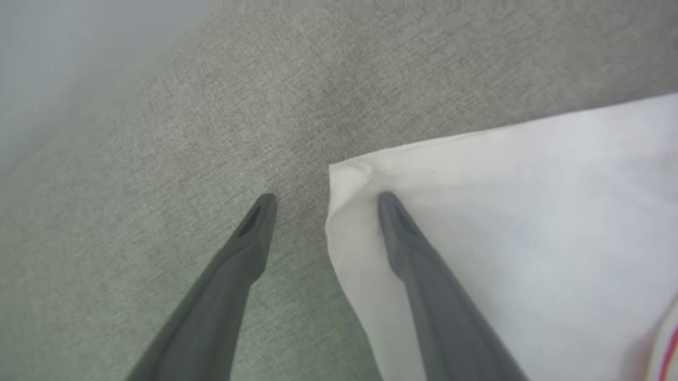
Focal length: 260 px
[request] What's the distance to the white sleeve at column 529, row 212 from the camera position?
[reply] Measured from the camera, the white sleeve at column 529, row 212 is 84 millimeters away.
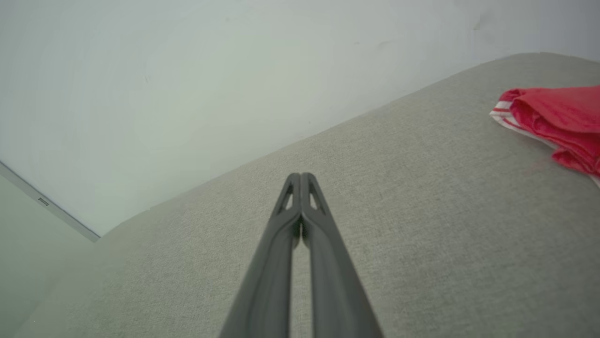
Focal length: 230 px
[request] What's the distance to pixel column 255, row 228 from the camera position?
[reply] Measured from the camera, pixel column 255, row 228 is 296 millimeters away.
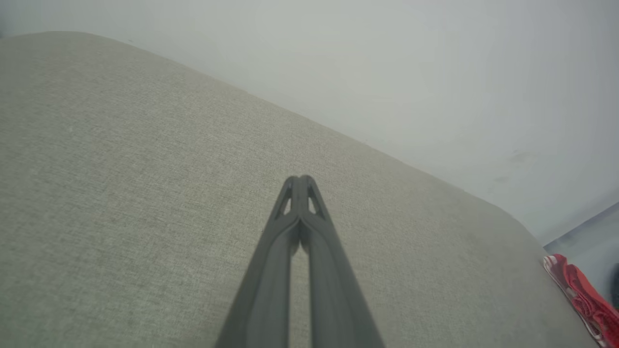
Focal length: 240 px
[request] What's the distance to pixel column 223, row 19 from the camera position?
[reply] Measured from the camera, pixel column 223, row 19 is 503 millimeters away.
